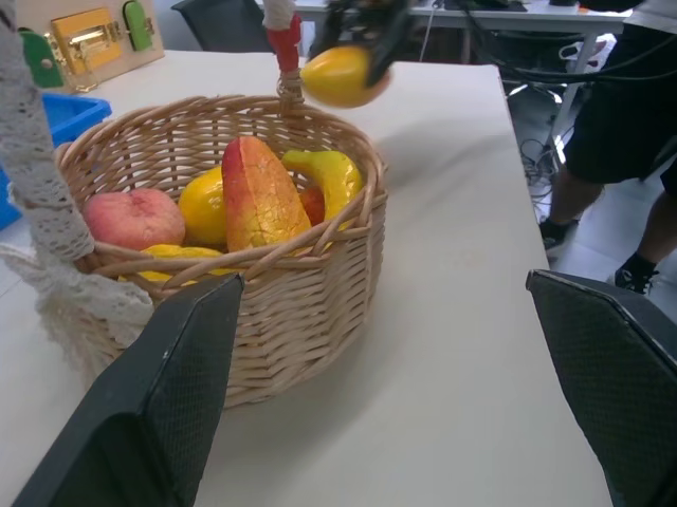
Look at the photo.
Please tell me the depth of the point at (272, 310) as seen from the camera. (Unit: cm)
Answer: roughly 18.9 centimetres
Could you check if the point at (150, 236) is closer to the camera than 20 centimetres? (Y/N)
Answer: N
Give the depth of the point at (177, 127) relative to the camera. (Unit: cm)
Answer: roughly 30.3 centimetres
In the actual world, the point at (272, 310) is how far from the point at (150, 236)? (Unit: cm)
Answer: roughly 11.7 centimetres
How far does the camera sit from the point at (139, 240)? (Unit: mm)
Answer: roughly 255 millimetres
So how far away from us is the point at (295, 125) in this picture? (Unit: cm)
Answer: roughly 31.7 centimetres
